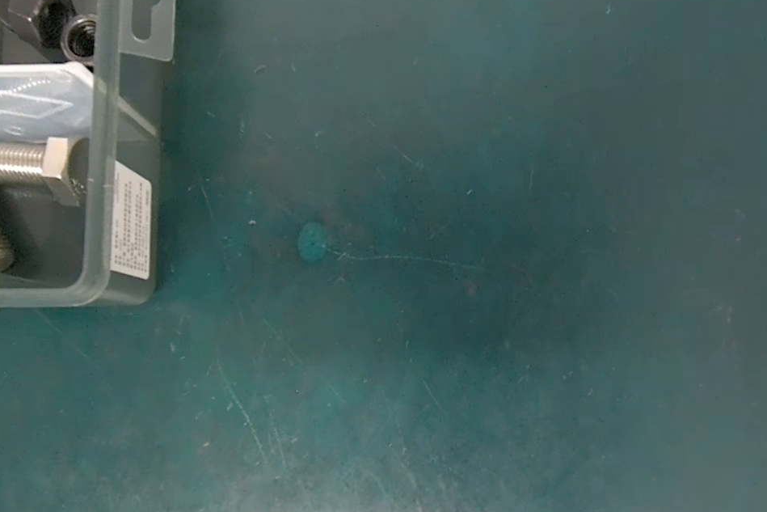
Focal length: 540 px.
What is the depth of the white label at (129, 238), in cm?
18.0
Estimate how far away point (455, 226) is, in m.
0.22
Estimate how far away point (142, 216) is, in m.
0.20
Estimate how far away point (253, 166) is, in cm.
22.6
